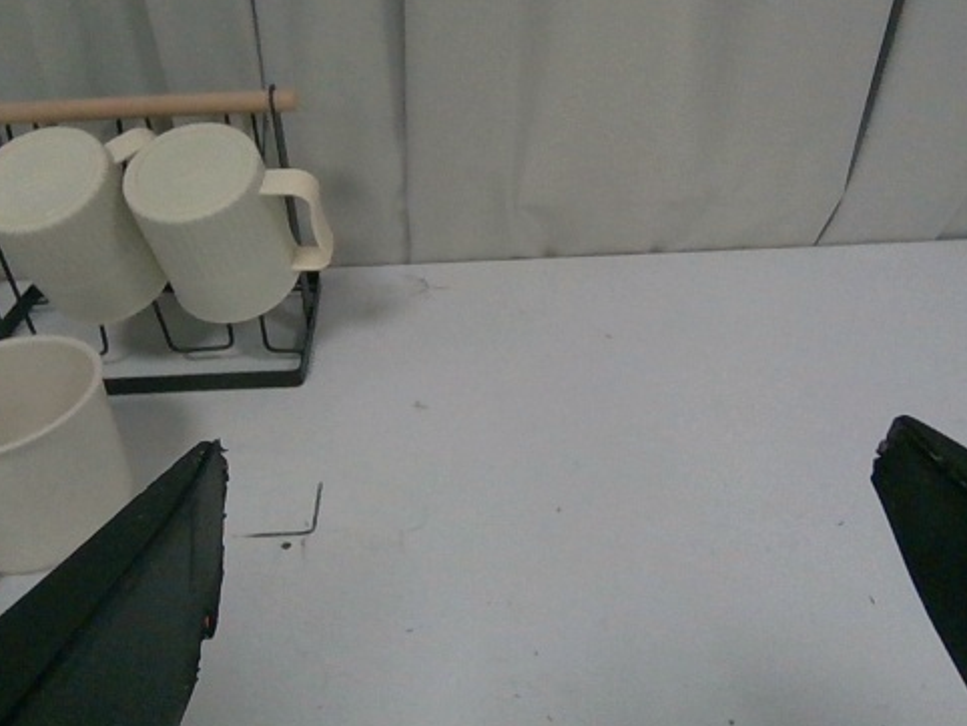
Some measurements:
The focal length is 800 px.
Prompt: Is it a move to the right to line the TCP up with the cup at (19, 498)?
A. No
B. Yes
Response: A

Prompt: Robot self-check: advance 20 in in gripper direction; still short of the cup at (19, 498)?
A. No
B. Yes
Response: A

